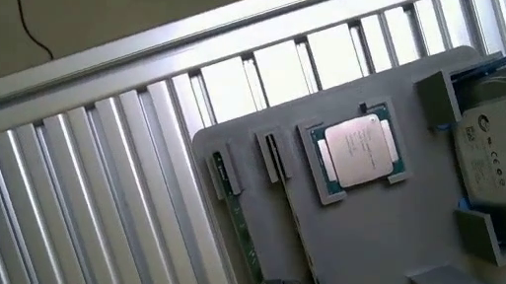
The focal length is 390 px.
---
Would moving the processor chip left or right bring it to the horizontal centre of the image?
left
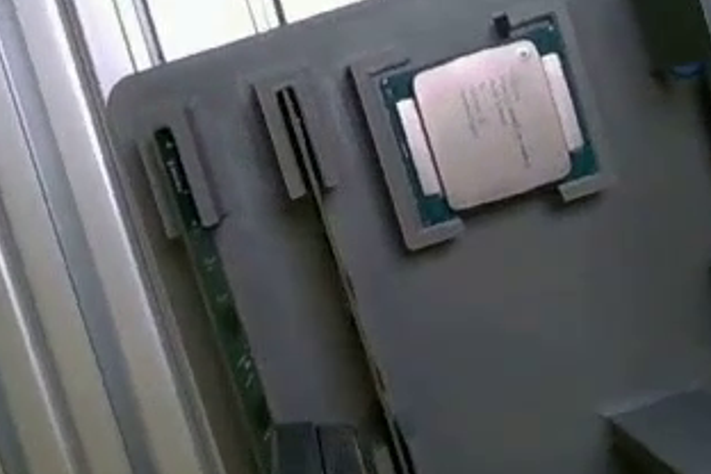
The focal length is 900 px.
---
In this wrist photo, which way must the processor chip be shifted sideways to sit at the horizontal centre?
left
